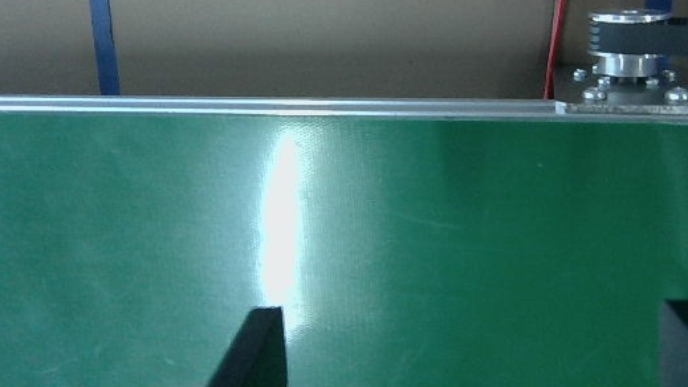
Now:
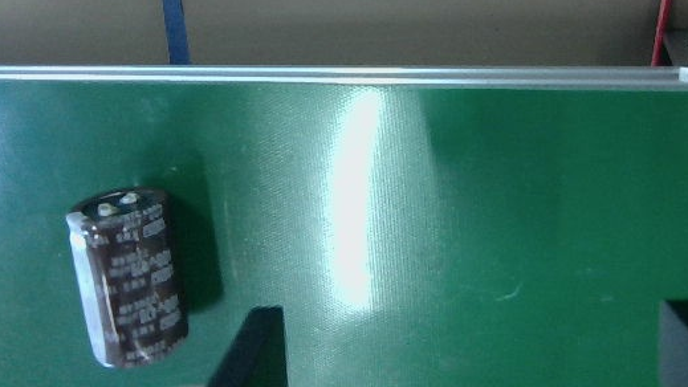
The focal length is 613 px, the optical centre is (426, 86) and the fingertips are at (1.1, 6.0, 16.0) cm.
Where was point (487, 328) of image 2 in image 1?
[432, 330]
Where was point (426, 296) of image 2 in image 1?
[374, 303]
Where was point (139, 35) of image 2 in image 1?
[70, 64]
